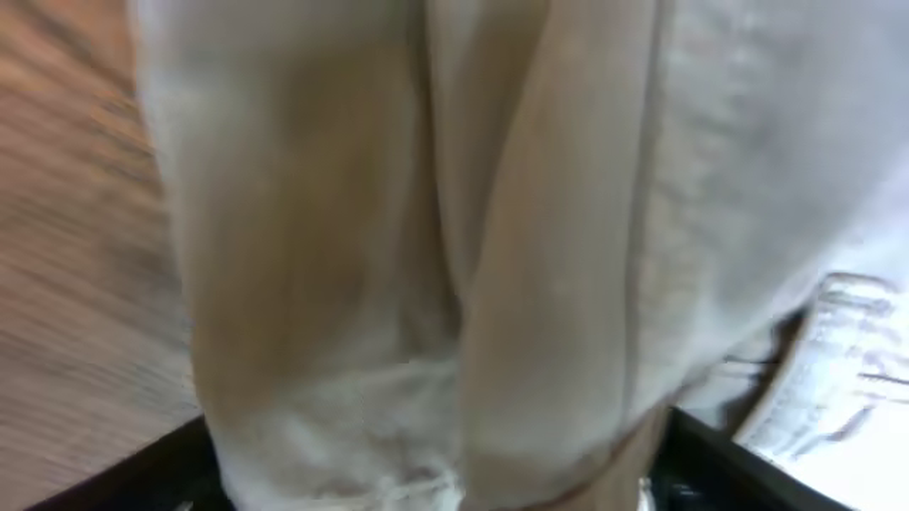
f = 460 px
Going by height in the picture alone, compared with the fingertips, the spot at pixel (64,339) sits higher.
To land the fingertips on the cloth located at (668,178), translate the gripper 4 centimetres right, 5 centimetres up and 2 centimetres forward.
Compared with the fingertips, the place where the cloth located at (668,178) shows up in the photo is higher.
